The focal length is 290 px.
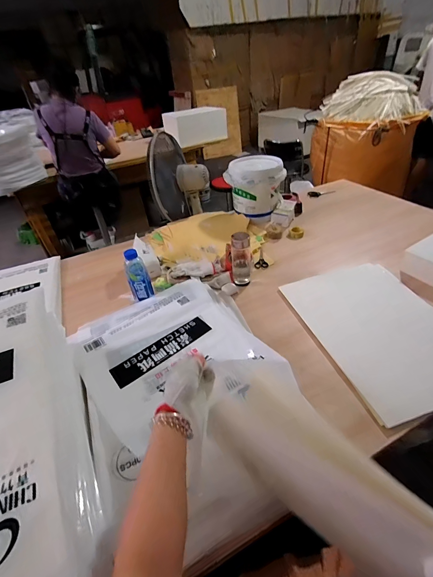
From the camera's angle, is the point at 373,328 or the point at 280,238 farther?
the point at 280,238

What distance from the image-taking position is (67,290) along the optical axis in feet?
3.534

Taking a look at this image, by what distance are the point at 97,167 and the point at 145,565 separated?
207.5 cm

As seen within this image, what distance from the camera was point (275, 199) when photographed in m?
1.297

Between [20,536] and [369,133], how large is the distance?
2.331 meters

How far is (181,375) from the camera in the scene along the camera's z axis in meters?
0.469

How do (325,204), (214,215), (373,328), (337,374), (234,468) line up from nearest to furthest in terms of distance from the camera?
1. (234,468)
2. (337,374)
3. (373,328)
4. (214,215)
5. (325,204)

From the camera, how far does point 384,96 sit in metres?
1.918

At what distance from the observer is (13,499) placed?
1.067 feet

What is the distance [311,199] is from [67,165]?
149.4 cm

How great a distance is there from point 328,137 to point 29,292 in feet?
6.955

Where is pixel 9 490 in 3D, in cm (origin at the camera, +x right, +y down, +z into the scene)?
(-23.9, 23.3, 33.3)

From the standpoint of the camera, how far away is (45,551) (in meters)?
0.290

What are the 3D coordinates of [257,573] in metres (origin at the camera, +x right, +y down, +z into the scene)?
(0.072, 0.495, 0.501)

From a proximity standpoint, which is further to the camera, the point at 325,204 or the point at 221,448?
the point at 325,204

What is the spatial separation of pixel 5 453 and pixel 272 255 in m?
0.990

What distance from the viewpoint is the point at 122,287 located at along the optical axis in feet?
3.525

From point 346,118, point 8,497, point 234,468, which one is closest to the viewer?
point 8,497

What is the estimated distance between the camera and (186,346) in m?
0.766

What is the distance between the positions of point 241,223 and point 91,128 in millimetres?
1236

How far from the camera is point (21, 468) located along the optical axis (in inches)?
13.87

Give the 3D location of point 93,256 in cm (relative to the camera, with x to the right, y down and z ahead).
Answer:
(-53.1, -13.9, 124.6)

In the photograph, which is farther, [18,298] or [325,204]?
[325,204]
